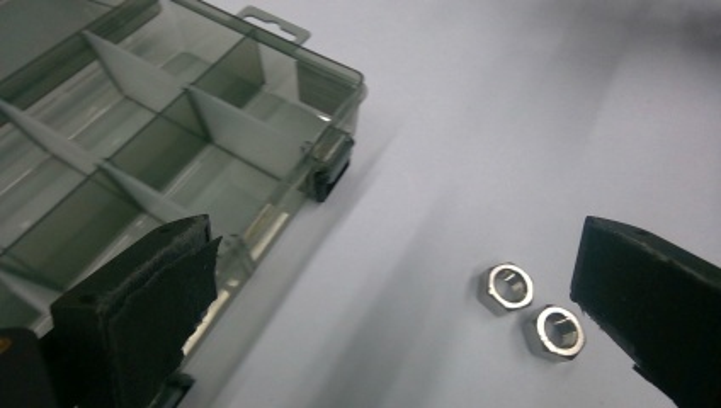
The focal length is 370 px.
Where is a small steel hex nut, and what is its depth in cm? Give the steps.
Position in the image: (555, 330)
Endpoints: (536, 354), (574, 315)
Apparent size = √((574 - 536)² + (354 - 315)²) = 54 px
True size ≈ 2.3 cm
Distance = focal length · true size / apparent size = 370 · 2.3 / 54 = 15.8 cm
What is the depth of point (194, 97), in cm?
16.7
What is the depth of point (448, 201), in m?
0.20
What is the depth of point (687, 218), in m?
0.20
